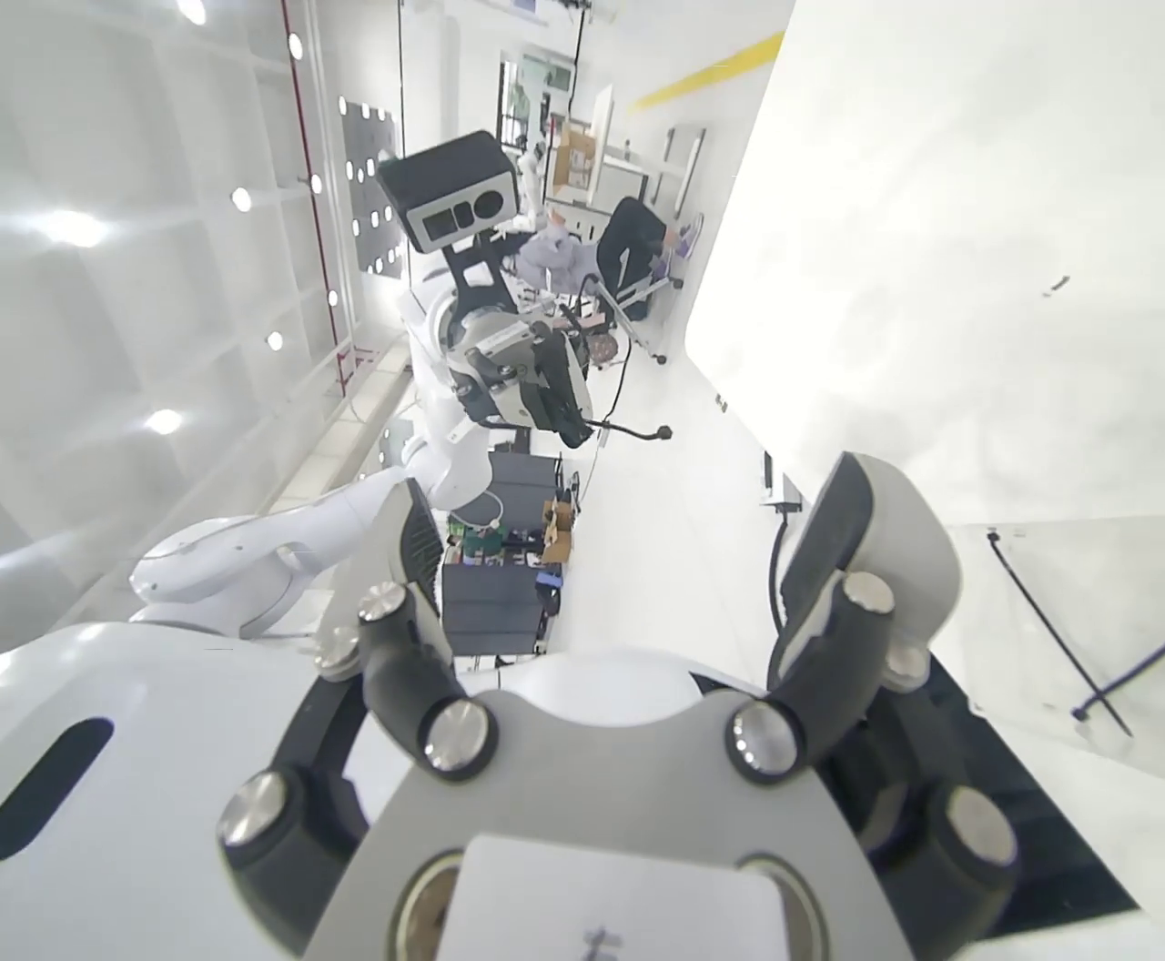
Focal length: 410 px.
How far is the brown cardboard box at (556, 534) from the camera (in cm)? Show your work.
Actual size ≈ 70.1 cm
Edge pixels: (556, 563), (558, 502)
Size in pixels = sqrt((558 - 556)^2 + (563 - 502)^2) = 61 px
Depth = focal length * actual size / size in pixels = 410 * 70.1 / 61 = 471.2 cm
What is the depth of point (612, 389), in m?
3.91
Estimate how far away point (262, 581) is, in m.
0.46
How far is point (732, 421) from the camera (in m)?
1.80
